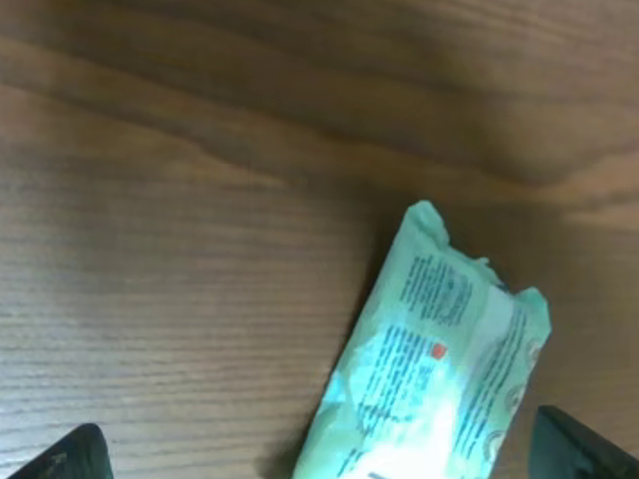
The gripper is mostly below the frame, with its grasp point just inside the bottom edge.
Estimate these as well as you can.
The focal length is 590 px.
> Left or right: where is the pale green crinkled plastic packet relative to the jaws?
Right.
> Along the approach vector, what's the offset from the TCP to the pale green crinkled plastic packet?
~99 mm.
